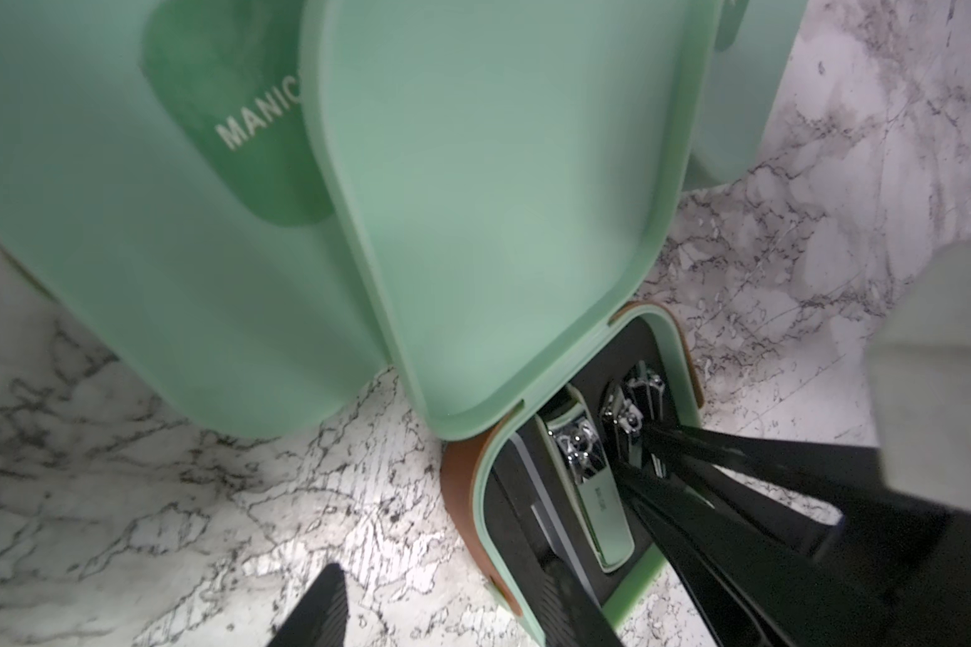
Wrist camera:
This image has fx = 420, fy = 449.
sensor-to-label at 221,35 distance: 7.2 cm.
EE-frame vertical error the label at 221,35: 10.0 cm up.
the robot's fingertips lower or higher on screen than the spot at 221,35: Lower.
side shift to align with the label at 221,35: 3.7 cm left.
